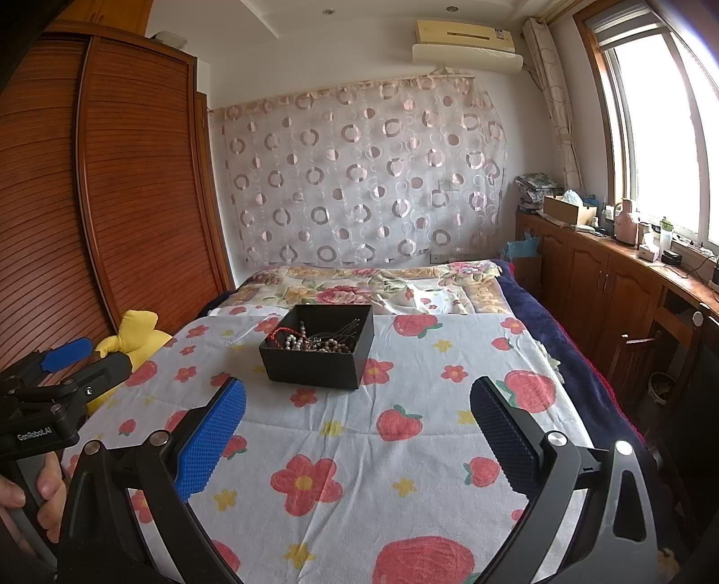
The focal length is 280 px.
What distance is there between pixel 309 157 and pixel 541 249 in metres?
1.837

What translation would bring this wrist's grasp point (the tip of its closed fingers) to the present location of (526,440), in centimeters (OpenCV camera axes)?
(4.8, 0.4, -6.7)

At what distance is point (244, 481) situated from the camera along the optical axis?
215mm

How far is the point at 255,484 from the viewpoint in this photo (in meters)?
0.213

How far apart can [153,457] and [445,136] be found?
2.235 metres

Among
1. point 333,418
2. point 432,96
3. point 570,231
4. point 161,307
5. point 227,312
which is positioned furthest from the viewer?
point 432,96

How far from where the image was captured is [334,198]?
2039 mm

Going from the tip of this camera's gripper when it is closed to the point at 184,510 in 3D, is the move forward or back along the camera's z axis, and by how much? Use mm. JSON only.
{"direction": "back", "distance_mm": 90}

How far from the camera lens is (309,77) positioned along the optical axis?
162.3 cm

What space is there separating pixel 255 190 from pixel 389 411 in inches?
87.45

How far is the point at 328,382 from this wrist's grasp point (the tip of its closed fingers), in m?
0.219

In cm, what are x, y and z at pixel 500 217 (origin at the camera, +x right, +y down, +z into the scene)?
(114.4, -68.7, 194.5)

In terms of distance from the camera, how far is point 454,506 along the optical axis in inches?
7.01

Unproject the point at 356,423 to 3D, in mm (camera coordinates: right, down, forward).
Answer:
(-2, 132, 283)

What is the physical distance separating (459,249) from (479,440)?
6.744 ft

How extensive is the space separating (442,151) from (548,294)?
1.283 meters

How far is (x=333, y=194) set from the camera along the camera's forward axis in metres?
2.026

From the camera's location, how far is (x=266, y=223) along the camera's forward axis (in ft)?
7.099

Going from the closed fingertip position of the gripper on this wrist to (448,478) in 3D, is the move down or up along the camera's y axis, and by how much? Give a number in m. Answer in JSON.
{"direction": "down", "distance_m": 0.123}

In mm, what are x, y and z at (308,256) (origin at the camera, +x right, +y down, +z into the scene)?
(-418, -386, 2267)

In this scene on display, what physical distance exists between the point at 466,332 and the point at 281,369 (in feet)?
0.938

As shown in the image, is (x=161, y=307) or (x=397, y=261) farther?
(x=397, y=261)

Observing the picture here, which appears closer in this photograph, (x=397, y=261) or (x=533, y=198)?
(x=533, y=198)

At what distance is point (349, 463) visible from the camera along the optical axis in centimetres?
23.5

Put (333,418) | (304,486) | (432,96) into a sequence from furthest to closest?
(432,96), (333,418), (304,486)

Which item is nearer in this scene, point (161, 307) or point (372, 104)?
point (161, 307)

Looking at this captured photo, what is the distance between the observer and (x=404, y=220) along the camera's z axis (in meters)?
2.071
